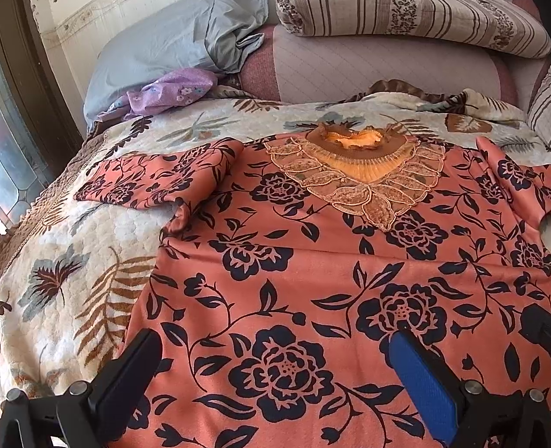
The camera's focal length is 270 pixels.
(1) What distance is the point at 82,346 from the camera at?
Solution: Roughly 19.0 centimeters
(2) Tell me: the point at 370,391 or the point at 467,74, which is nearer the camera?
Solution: The point at 370,391
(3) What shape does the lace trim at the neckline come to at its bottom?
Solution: A point, like a V
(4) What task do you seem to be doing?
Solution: I seem to be spreading out or folding a floral garment on a bed.
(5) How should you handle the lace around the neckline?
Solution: Gently, without snagging or pulling it
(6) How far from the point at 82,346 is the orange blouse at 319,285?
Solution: Roughly 23.8 centimeters
